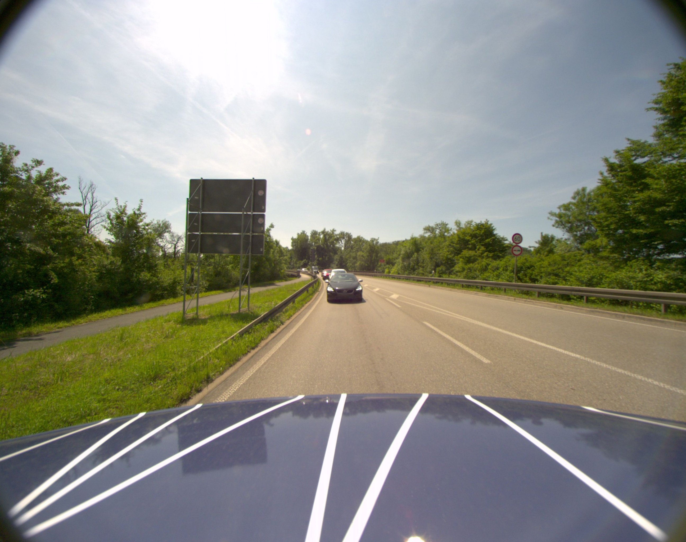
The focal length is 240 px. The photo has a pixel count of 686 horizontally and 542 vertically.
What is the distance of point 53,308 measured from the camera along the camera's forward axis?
9304 millimetres

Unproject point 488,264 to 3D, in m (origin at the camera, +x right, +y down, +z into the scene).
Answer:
(10.93, -0.69, 18.33)

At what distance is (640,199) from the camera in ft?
27.5

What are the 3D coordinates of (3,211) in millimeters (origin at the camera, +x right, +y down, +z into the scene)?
(-11667, -2129, 8236)

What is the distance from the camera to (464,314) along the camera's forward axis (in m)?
8.74

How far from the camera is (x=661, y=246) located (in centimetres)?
871

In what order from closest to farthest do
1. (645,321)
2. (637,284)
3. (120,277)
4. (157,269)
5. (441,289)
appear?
(645,321)
(637,284)
(120,277)
(157,269)
(441,289)

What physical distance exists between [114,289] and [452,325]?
1515 cm

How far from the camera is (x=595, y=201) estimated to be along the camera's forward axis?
10.2 meters

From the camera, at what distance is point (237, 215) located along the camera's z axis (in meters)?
8.99

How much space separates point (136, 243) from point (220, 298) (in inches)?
226

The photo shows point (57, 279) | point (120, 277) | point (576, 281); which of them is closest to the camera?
point (57, 279)

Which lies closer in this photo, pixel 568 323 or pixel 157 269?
pixel 568 323

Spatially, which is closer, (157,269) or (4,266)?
(4,266)

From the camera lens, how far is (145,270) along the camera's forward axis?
1387 centimetres

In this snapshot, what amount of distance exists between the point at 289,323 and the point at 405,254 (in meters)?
27.8

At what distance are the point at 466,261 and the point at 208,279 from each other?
22.1 meters

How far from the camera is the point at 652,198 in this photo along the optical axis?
27.2ft

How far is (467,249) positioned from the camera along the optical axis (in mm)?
23760

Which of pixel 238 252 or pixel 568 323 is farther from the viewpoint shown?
pixel 238 252

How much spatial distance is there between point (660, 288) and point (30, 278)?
74.6 feet

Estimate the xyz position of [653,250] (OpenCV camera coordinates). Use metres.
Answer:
(11.64, -0.88, 9.08)

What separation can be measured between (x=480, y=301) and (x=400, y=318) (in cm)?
569
